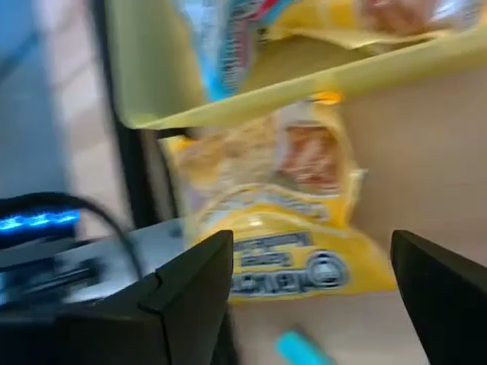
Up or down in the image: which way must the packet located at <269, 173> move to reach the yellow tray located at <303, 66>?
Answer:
up
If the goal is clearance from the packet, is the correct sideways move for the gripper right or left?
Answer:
right
